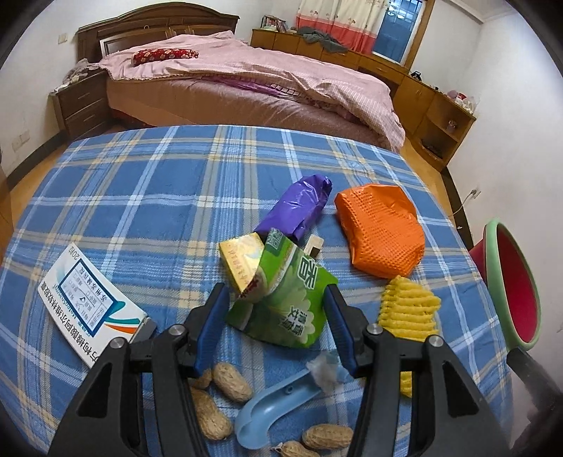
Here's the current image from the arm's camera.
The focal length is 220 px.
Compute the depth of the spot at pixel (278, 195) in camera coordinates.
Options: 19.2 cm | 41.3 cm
19.2 cm
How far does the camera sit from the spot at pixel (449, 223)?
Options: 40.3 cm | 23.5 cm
23.5 cm
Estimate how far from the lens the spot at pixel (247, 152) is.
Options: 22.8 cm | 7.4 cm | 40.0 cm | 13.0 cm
22.8 cm
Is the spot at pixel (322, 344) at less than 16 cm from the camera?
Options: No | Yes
Yes
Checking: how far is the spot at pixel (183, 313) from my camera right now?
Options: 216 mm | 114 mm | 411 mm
114 mm
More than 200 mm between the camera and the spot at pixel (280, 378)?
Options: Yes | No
No
